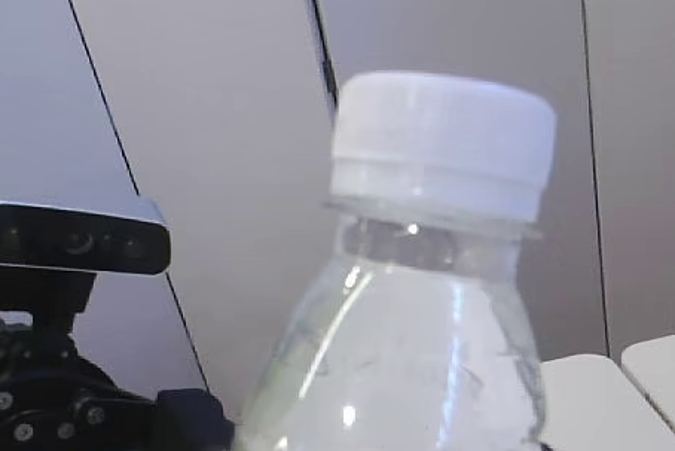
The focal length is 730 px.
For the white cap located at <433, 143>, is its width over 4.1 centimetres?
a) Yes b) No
b
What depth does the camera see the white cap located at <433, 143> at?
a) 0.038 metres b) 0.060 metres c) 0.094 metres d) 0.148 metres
c
